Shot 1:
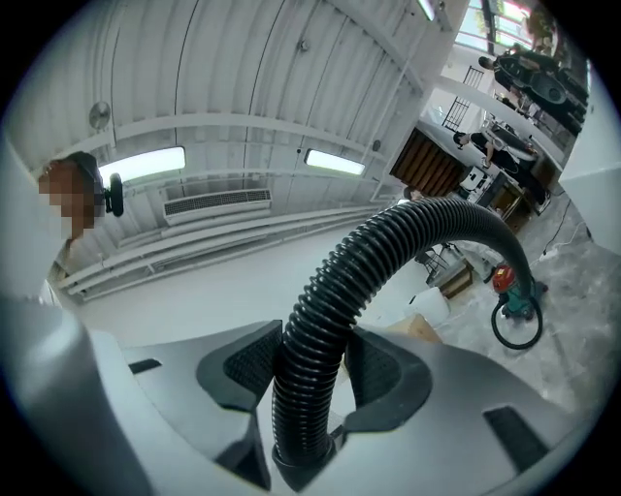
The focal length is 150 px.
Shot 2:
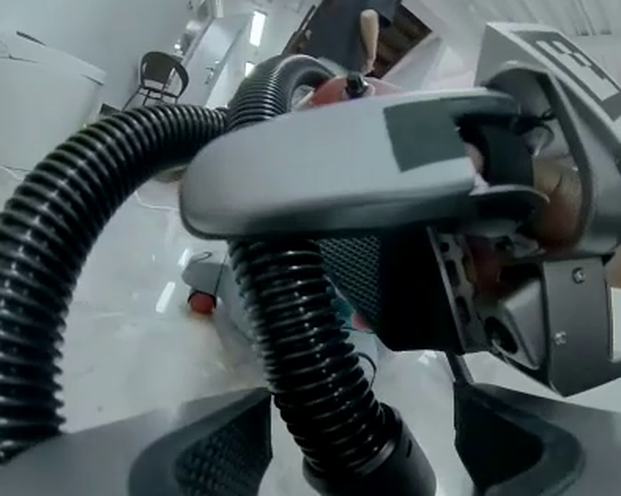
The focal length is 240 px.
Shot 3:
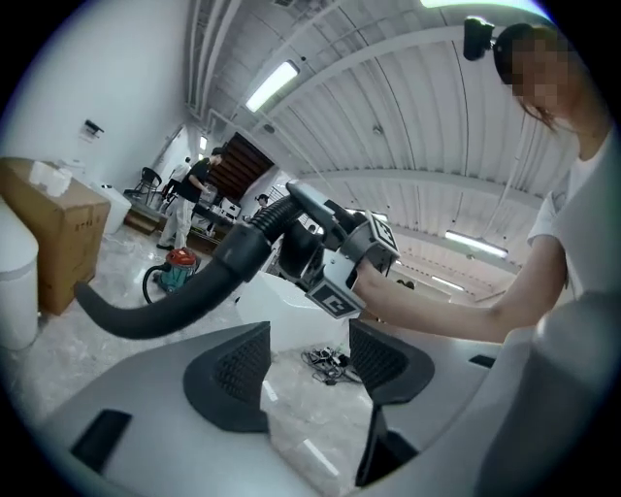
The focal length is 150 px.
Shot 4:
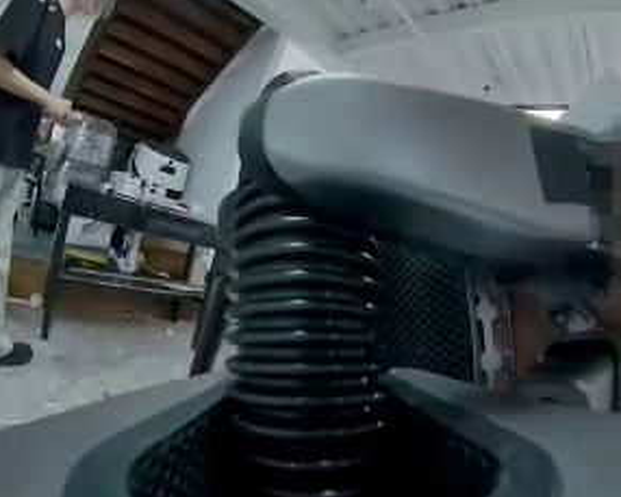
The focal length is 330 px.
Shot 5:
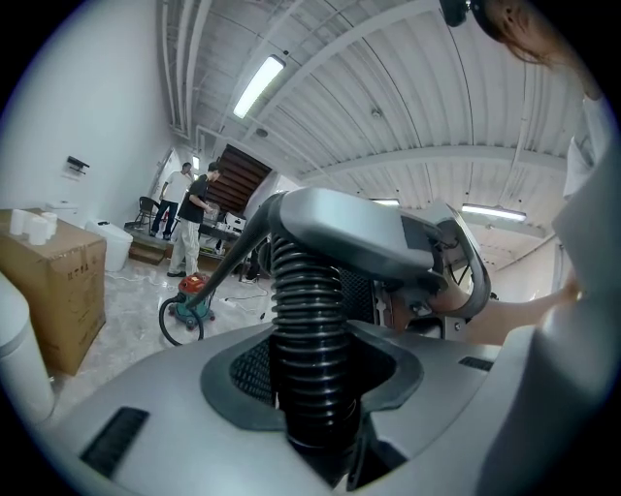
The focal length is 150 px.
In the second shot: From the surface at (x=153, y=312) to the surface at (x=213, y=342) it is 0.4 feet.
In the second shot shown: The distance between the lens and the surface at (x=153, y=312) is 1.2 feet.
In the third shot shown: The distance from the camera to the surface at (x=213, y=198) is 11.1 feet.
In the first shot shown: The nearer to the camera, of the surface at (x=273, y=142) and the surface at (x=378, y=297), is the surface at (x=273, y=142).
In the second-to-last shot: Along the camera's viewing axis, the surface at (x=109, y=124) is 8.6 feet out.
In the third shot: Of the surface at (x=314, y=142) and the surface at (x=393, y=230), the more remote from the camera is the surface at (x=393, y=230).
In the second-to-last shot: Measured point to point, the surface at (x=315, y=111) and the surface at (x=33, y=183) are 9.9 feet apart.
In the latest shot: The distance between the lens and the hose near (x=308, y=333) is 0.2 feet.
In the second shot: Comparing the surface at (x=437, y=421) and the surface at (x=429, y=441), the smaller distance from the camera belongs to the surface at (x=429, y=441).
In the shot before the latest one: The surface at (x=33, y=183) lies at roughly 6.9 feet from the camera.
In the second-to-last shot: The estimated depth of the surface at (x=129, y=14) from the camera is 7.6 feet.
